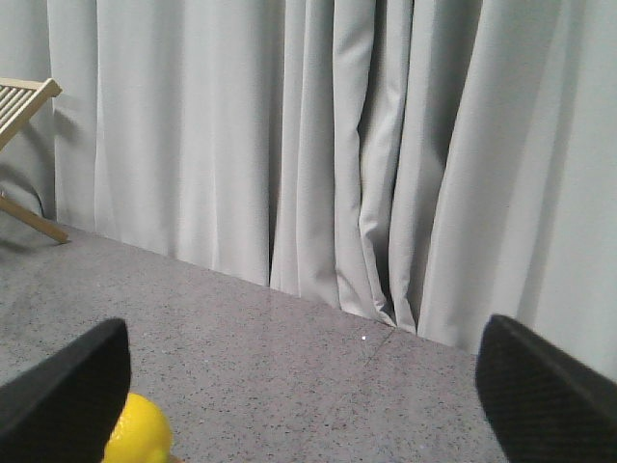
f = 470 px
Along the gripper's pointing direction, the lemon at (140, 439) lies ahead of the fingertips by 0.15 m.
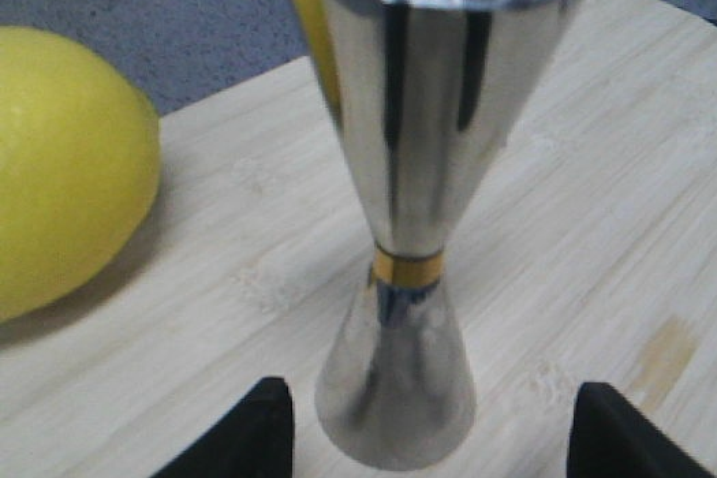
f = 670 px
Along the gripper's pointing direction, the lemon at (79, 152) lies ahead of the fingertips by 0.06 m.
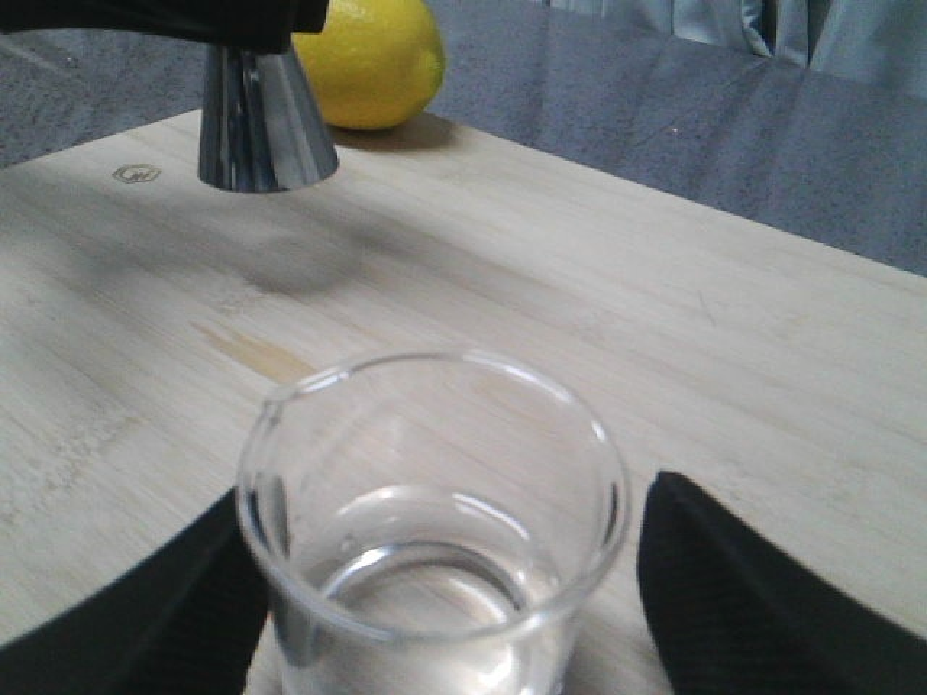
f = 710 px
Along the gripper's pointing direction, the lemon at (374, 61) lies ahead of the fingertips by 0.21 m.
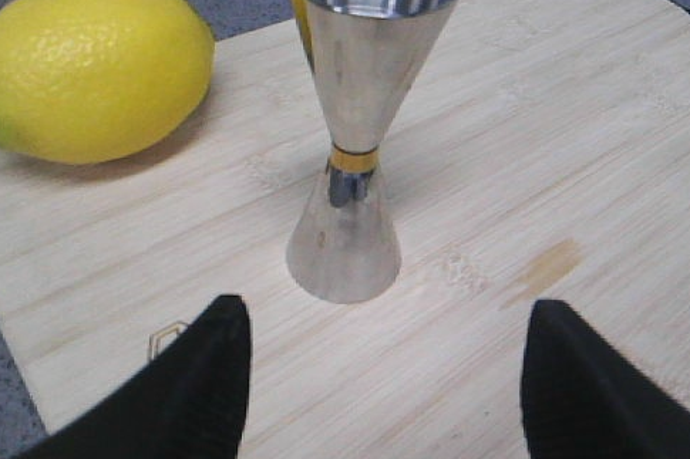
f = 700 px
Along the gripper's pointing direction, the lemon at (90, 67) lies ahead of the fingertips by 0.13 m.
